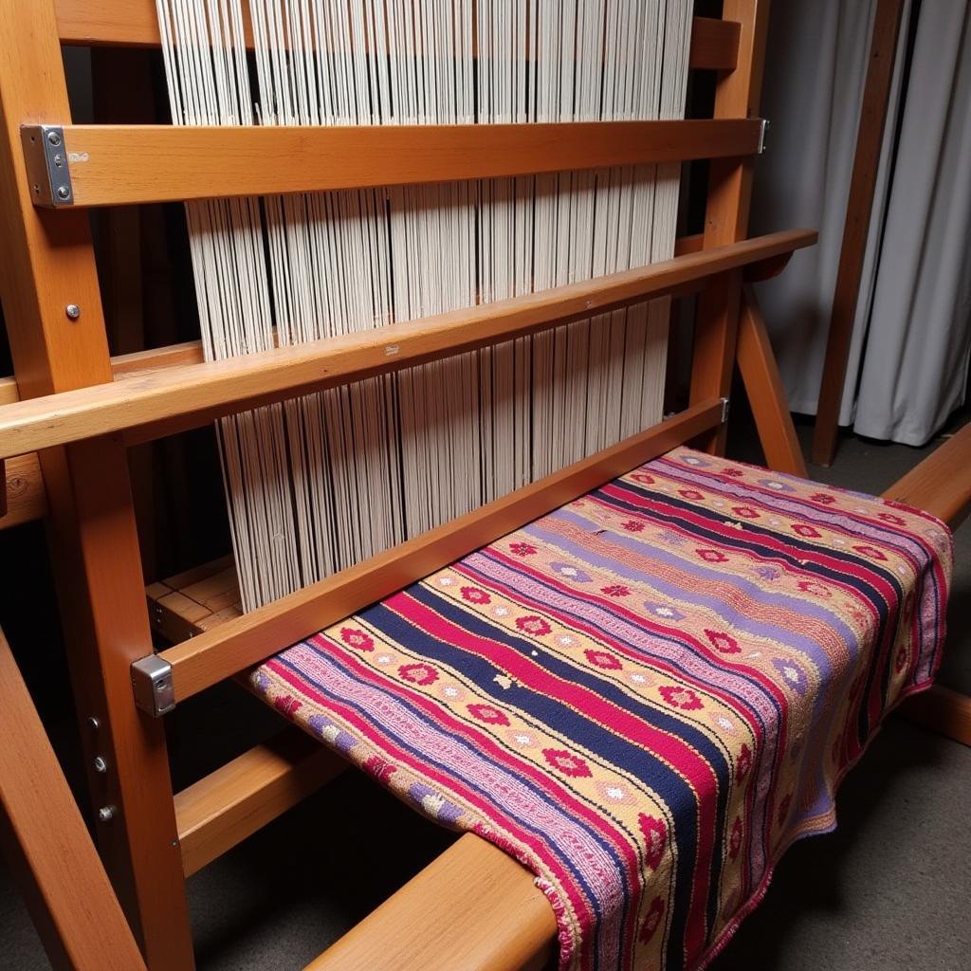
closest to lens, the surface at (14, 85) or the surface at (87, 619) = surface at (14, 85)
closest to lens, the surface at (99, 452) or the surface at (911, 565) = surface at (99, 452)
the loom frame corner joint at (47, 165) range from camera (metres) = 1.5
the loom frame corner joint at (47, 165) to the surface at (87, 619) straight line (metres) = 0.5
